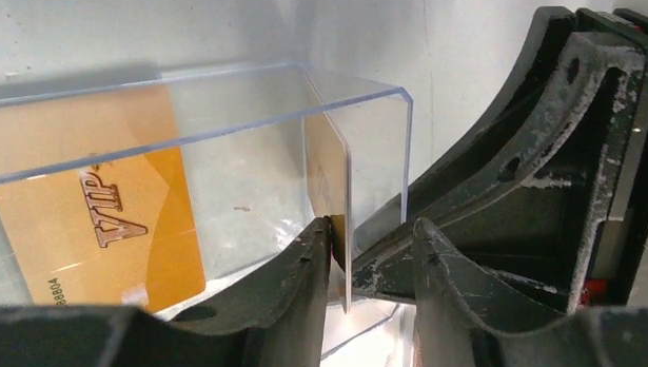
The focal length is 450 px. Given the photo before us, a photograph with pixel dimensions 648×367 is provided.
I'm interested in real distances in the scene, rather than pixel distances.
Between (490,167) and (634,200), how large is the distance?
0.043 meters

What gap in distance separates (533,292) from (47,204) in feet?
0.516

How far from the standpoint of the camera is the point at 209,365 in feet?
0.166

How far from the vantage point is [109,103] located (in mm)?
152

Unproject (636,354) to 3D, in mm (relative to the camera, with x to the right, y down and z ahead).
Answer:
(22, 12, 30)

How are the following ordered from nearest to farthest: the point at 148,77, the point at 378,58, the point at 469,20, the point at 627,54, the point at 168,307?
the point at 627,54 → the point at 148,77 → the point at 168,307 → the point at 378,58 → the point at 469,20

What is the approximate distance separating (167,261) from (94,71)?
0.073 metres

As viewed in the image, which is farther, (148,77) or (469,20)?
(469,20)

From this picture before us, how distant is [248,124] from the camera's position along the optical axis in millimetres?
182

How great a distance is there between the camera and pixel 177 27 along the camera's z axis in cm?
15.6

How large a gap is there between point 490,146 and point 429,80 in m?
0.090

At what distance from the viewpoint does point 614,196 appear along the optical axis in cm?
11.8

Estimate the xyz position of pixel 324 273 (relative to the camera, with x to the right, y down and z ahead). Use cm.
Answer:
(0.0, 2.3, 12.0)

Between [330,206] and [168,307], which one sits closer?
[330,206]

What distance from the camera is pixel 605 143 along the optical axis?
0.111 m

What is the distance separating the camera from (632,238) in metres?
0.124

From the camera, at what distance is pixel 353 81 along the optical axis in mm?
208

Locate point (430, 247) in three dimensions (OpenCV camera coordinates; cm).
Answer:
(2.7, 1.6, 11.2)

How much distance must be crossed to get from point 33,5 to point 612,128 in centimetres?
16.0

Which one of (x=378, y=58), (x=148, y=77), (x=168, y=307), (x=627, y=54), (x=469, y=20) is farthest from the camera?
(x=469, y=20)

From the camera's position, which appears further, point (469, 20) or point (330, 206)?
point (469, 20)

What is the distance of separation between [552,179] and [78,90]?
0.146 meters

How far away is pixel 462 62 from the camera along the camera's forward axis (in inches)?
9.77
